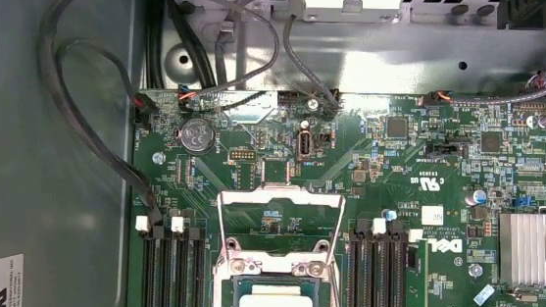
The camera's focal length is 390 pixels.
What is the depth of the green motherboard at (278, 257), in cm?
23.7
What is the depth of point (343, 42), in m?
0.255
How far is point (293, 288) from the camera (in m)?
0.226
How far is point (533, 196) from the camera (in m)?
0.233
